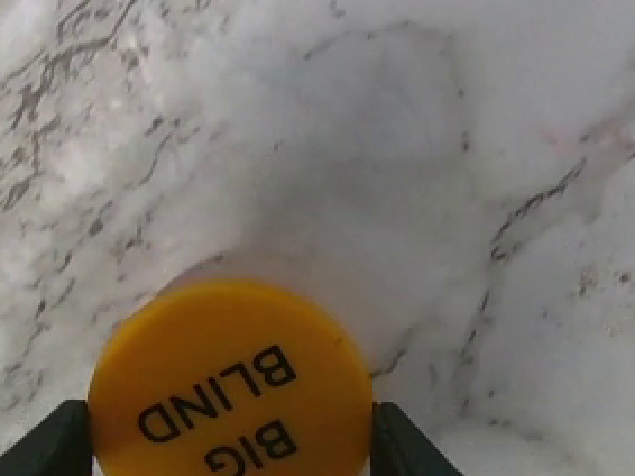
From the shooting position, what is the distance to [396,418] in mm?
136

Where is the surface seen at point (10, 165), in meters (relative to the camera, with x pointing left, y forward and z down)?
(0.052, 0.148, -0.012)

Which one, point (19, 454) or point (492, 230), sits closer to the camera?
point (19, 454)

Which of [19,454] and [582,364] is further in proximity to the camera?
[582,364]

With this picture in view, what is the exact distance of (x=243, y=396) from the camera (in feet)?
0.462

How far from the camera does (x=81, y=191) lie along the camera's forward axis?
0.148m

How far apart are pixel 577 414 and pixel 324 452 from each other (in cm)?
4.4

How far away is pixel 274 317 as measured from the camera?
138 mm

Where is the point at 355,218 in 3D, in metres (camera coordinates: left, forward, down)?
(-0.006, 0.144, -0.003)

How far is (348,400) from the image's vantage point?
0.142 meters

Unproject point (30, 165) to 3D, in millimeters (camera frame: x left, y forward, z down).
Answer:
(49, 147, -12)

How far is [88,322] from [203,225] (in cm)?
2.9

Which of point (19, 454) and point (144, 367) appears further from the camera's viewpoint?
point (144, 367)

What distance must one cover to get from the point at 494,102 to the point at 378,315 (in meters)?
0.040

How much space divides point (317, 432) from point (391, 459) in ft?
0.085

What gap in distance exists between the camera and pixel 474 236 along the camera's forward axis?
14.2 cm

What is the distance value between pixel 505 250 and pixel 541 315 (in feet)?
0.043

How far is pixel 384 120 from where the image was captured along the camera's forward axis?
0.452 ft

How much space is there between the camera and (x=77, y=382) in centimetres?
16.1

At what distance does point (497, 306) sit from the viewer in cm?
14.6
